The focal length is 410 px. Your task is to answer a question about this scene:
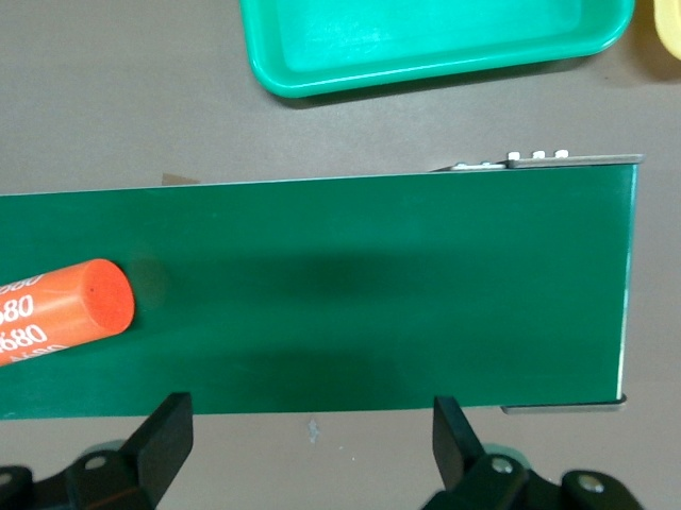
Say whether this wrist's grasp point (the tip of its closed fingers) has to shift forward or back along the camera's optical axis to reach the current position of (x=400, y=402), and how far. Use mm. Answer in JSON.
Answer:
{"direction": "forward", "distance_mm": 97}

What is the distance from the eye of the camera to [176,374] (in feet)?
0.860

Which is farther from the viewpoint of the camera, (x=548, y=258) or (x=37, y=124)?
(x=37, y=124)

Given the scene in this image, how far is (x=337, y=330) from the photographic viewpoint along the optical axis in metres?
0.255

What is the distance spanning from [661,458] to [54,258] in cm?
48.0

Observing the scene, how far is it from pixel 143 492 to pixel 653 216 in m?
0.361

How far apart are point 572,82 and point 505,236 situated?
0.141 m

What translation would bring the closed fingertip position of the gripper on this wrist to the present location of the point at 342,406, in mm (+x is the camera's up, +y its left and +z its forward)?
(-36, -10, 98)

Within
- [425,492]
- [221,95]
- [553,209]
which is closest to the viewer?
[553,209]

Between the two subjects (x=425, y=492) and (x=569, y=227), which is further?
(x=425, y=492)

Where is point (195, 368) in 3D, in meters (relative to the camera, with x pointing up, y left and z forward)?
(-0.071, 0.094, 0.261)

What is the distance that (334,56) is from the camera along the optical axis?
0.964ft

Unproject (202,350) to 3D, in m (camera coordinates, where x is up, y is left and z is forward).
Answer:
(-0.059, 0.089, 0.259)

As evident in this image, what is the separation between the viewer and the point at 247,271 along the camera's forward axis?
25.0 centimetres

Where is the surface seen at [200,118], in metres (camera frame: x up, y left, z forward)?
(0.103, 0.106, 0.305)

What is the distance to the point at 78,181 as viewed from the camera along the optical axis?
31.6cm

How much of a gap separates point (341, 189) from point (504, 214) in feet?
0.319

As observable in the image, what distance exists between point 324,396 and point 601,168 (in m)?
0.215

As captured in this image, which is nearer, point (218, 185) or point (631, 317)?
point (218, 185)

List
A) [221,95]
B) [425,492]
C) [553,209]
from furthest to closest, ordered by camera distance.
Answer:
[425,492]
[221,95]
[553,209]

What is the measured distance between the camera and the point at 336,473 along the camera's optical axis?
0.350 meters

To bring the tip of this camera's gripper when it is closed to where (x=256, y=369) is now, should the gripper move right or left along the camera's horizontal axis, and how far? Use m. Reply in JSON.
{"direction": "left", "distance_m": 0.044}

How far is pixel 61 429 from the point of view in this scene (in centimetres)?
35.2

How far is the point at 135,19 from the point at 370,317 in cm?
27.1

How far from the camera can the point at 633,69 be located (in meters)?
0.289

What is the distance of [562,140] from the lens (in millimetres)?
299

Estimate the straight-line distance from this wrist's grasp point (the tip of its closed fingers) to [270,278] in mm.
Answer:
104
